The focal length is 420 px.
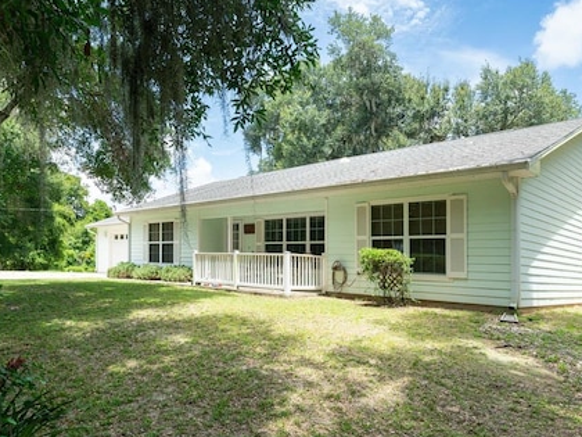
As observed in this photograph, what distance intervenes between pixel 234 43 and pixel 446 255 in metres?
6.93

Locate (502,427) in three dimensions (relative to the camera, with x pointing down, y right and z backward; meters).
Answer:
(1.60, 1.61, -3.15)

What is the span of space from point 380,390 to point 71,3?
12.6 ft

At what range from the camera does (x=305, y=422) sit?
10.4 ft

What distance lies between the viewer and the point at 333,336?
5819mm

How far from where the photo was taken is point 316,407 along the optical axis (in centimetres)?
346

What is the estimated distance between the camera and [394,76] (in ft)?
86.1

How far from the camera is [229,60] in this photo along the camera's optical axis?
3285 millimetres

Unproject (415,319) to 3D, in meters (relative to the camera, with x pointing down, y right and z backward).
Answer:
(1.74, 2.11, -7.09)

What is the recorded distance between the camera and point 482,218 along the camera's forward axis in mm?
8259

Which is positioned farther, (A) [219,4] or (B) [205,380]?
(B) [205,380]

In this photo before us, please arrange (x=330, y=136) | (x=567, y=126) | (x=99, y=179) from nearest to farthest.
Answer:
(x=99, y=179) < (x=567, y=126) < (x=330, y=136)

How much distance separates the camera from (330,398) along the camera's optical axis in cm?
363

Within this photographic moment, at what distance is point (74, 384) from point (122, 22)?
318cm

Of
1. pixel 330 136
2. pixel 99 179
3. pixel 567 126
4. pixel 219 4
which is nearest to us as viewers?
pixel 219 4

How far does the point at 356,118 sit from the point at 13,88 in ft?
80.9

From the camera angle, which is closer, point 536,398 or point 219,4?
point 219,4

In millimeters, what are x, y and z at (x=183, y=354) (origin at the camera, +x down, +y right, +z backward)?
(1622, -1282, -4895)

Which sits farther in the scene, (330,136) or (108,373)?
(330,136)

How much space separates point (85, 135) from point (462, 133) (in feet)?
83.6

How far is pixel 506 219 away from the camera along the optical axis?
313 inches

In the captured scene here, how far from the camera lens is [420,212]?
9163 millimetres

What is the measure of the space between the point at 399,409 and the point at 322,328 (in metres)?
2.98
